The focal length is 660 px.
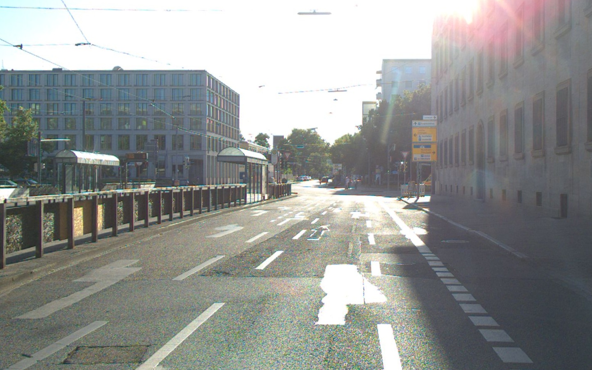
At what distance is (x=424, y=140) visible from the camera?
52495 millimetres

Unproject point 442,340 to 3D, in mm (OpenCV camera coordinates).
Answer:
(1425, 1446, 6412)

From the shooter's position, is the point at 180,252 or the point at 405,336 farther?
the point at 180,252

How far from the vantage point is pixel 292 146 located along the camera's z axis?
6517 centimetres

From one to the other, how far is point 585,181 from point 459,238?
20.0 ft

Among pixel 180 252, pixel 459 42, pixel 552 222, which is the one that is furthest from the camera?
pixel 459 42

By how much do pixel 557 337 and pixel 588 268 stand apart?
5.65 metres

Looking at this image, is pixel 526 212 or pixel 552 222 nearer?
pixel 552 222

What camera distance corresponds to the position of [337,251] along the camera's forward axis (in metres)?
14.5

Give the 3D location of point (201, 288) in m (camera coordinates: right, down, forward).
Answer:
(-1.32, 1.38, 9.37)

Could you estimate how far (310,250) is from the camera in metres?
14.6

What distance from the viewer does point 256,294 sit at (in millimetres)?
8929

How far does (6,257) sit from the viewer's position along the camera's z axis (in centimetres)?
1054

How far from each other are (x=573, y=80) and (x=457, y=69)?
2789 centimetres

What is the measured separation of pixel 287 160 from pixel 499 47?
108ft

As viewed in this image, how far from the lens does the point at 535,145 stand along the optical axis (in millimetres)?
26824

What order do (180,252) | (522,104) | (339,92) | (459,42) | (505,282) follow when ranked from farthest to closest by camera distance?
1. (339,92)
2. (459,42)
3. (522,104)
4. (180,252)
5. (505,282)

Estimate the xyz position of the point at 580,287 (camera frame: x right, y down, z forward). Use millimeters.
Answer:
(4241, 1463, 9683)

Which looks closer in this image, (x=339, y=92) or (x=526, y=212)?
(x=526, y=212)

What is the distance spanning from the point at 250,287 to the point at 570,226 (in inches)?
492

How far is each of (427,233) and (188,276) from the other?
35.2ft

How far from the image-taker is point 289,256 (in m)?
13.3

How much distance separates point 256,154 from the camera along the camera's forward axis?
1653 inches
